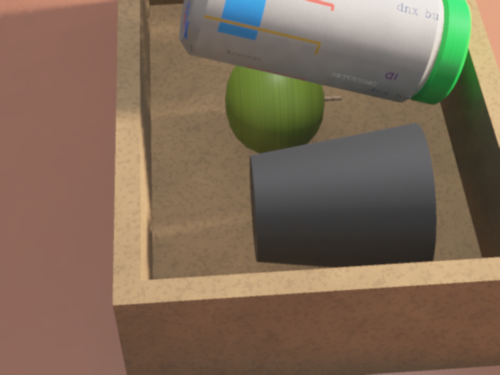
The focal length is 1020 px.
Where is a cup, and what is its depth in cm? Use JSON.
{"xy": [346, 201], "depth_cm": 49.0}
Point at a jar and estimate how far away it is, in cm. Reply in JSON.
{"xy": [338, 42], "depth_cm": 51.1}
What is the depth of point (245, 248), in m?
0.553
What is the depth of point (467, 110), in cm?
55.9
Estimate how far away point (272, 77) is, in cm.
55.4
